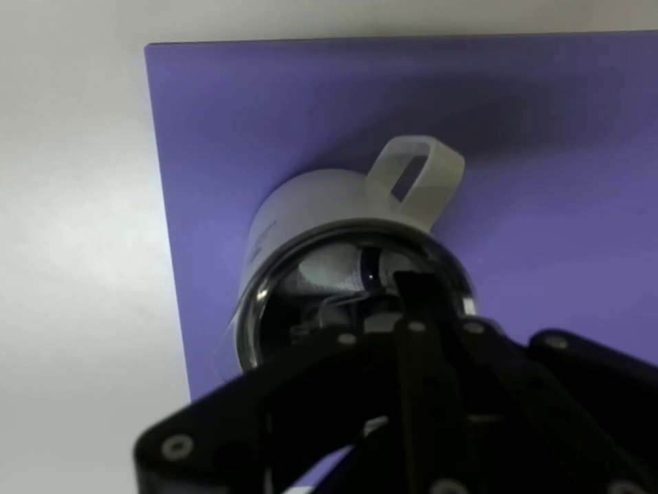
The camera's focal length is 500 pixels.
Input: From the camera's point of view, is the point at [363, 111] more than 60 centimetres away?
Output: no
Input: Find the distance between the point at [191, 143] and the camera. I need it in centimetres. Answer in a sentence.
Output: Looking through the camera, the point at [191, 143] is about 24.5 centimetres away.
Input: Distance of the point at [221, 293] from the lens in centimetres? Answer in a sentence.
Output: The picture puts the point at [221, 293] at a depth of 27.2 centimetres.
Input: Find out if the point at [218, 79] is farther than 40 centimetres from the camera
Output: no
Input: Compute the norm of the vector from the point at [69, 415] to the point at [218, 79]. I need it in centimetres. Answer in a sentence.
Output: A straight line from the point at [69, 415] to the point at [218, 79] would be 20.8 centimetres long.
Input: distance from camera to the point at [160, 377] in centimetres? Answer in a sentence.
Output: The z-distance from the camera to the point at [160, 377] is 28.6 centimetres.
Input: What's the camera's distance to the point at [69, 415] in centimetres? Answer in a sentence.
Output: The scene depth at the point at [69, 415] is 28.9 centimetres.
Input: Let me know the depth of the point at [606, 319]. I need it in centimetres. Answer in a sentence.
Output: The point at [606, 319] sits 29.9 centimetres from the camera.
